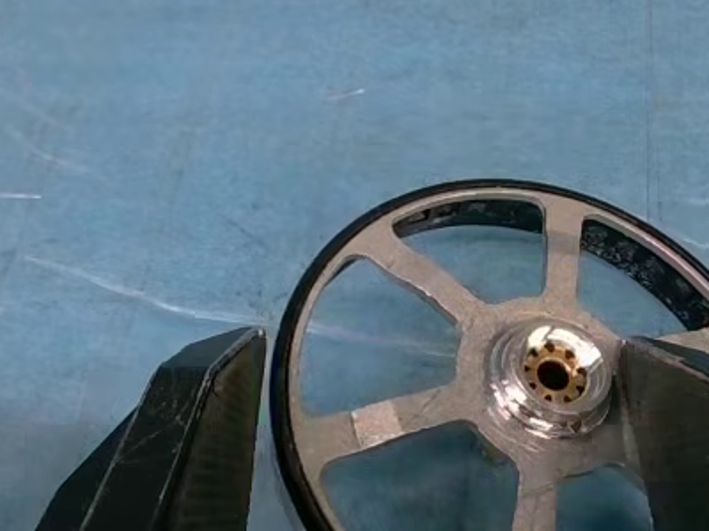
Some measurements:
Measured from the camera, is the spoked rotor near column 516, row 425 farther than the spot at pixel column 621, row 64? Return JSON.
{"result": false}
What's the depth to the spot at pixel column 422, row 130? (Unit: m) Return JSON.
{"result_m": 0.174}
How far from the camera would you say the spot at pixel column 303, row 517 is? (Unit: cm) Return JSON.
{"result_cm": 10.0}
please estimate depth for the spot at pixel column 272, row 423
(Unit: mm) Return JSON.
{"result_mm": 107}
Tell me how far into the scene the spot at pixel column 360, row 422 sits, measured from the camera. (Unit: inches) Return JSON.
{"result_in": 4.2}
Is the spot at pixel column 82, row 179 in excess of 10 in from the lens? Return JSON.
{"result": false}
